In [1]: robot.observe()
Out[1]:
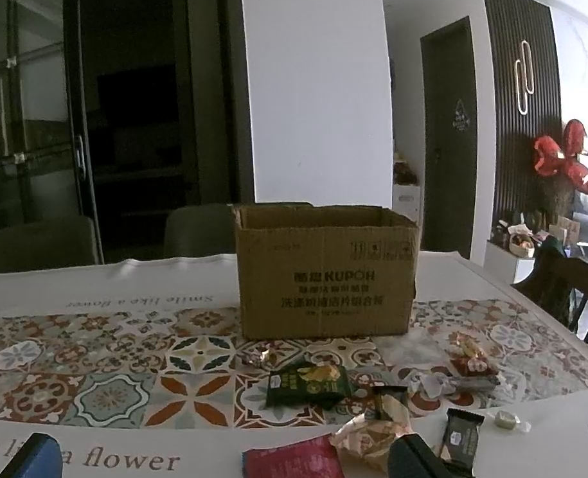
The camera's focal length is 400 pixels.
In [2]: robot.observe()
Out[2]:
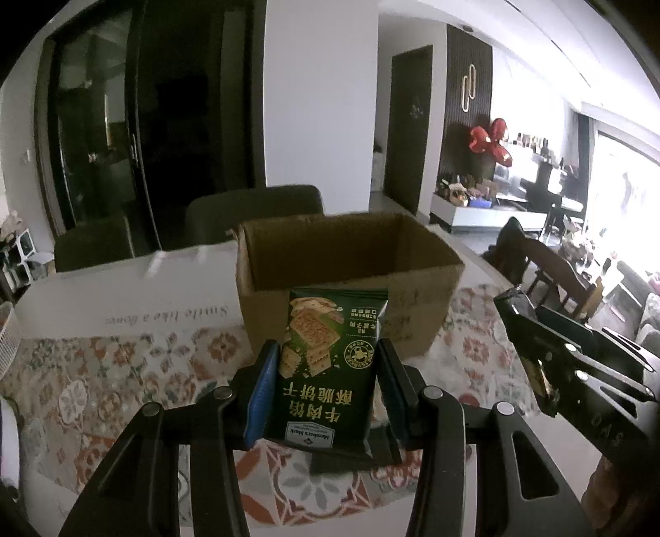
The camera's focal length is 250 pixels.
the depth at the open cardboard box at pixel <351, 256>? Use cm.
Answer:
36.8
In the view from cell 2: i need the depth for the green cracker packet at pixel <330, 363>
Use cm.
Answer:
10.9
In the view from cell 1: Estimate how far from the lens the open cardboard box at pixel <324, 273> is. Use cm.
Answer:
48.1
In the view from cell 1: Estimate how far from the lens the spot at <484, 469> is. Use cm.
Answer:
27.6
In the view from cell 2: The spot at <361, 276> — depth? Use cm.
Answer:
39.3
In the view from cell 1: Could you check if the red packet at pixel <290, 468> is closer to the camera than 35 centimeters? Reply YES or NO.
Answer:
YES
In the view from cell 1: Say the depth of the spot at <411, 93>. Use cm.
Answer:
377.2
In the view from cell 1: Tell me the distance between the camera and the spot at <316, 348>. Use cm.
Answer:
48.5
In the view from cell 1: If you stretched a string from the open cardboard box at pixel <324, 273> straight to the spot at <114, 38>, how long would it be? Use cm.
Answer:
166.0
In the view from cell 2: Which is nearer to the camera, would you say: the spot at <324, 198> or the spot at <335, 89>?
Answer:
spot at <335, 89>
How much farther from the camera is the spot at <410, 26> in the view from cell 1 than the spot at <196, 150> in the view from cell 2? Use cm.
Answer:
228.1
